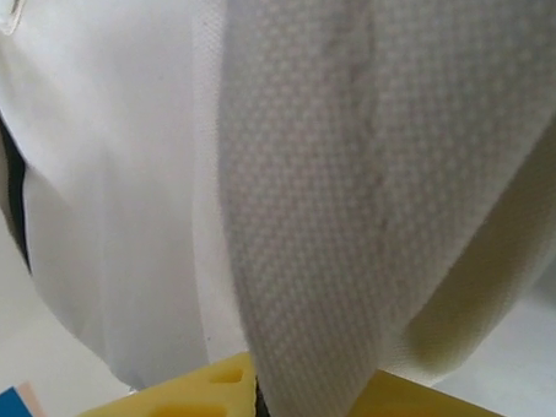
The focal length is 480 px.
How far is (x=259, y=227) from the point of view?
61 mm

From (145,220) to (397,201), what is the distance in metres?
0.158

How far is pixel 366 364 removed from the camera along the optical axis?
0.211 feet

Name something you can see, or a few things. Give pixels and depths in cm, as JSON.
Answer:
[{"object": "canvas", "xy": [387, 128], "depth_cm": 5.5}]

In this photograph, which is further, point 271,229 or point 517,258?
point 517,258

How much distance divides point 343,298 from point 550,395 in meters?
0.072

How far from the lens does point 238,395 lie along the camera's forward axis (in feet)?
0.235

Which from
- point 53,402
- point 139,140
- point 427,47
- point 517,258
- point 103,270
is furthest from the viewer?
point 53,402

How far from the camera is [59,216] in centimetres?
26.0

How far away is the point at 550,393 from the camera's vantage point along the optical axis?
0.335 ft

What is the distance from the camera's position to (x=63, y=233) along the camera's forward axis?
262mm

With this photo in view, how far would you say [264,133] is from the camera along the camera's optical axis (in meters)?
0.060

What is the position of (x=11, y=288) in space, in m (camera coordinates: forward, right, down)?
(0.606, -0.333, 0.100)

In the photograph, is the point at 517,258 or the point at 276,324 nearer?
the point at 276,324

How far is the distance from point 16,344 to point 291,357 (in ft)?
2.202

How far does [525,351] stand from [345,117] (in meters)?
0.077

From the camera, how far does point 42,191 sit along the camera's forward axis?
26.4 cm

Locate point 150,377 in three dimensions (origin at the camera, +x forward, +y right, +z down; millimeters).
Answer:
(233, -61, 81)
